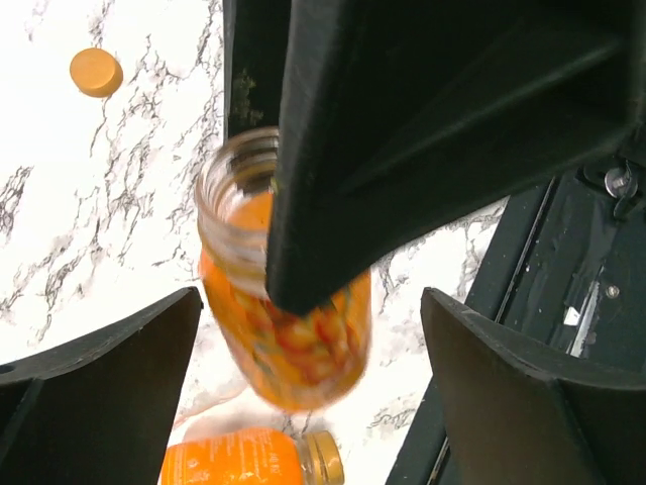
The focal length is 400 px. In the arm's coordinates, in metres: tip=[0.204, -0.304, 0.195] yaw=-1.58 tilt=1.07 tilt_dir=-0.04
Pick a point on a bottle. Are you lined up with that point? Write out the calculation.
Bottle: at (299, 363)
Spot straight below the gripper: (308, 297)
Error right in the image ≈ -0.004 m
Error up in the image ≈ -0.022 m
Image right, in the arm's axes = (cos(yaw), sin(yaw)) = (cos(-1.58), sin(-1.58)) = (-0.009, -1.000)
Image up, in the arm's axes = (-sin(yaw), cos(yaw)) = (1.000, -0.009)
Move = error right · image right + error up · image up = -0.004 · (-0.009, -1.000) + (-0.022) · (1.000, -0.009) = (-0.022, 0.004) m
New position = tip + move = (0.204, -0.304) + (-0.022, 0.004) = (0.182, -0.300) m
Length of the move = √((-0.022)² + 0.004²) = 0.022 m
Lined up (within 0.02 m)? 0.022 ≥ 0.02, so no
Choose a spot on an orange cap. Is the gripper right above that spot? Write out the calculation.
Orange cap: at (95, 71)
Spot straight below the gripper: (308, 297)
Error right in the image ≈ -0.181 m
Error up in the image ≈ 0.199 m
Image right, in the arm's axes = (cos(yaw), sin(yaw)) = (cos(-1.58), sin(-1.58)) = (-0.009, -1.000)
Image up, in the arm's axes = (-sin(yaw), cos(yaw)) = (1.000, -0.009)
Move = error right · image right + error up · image up = -0.181 · (-0.009, -1.000) + 0.199 · (1.000, -0.009) = (0.201, 0.179) m
New position = tip + move = (0.204, -0.304) + (0.201, 0.179) = (0.405, -0.125) m
Length of the move = √(0.201² + 0.179²) = 0.269 m
Lined up (within 0.02 m)? 0.269 ≥ 0.02, so no
